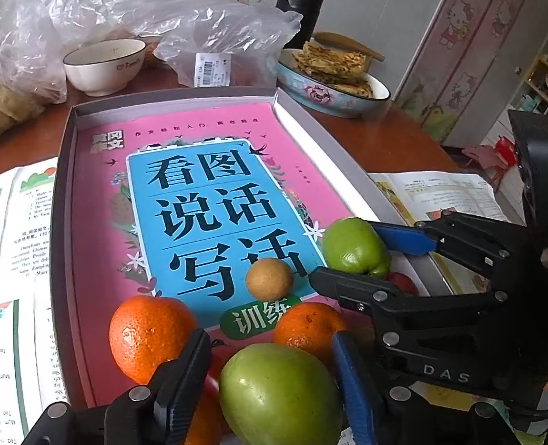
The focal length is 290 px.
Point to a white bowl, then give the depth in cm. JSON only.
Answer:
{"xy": [105, 65], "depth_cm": 26.8}

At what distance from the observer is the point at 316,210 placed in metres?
0.234

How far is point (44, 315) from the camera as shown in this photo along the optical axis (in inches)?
5.34

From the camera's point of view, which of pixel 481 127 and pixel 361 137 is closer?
pixel 361 137

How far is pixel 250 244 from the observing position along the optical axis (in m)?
0.197

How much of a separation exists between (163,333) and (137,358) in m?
0.016

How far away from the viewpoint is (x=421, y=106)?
67.37 inches

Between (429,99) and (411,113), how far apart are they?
0.573 ft

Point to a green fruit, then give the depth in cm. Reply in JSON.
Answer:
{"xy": [279, 401], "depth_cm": 7.9}

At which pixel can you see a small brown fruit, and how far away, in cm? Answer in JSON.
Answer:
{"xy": [269, 278], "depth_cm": 15.8}

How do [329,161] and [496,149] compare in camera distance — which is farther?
[496,149]

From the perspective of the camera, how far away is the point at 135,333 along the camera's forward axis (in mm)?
104

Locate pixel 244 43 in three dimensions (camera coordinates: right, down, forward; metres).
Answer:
(-0.031, -0.196, 0.276)

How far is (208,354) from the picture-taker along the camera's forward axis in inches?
3.98

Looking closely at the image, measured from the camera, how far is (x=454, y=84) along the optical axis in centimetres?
163.4

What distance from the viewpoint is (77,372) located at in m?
0.103

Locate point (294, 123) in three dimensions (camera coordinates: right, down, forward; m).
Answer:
(0.022, -0.107, 0.304)

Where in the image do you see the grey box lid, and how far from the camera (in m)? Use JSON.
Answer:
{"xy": [62, 221], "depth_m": 0.155}

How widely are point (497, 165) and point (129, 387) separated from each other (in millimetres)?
2989

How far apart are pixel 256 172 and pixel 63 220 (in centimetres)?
15.8
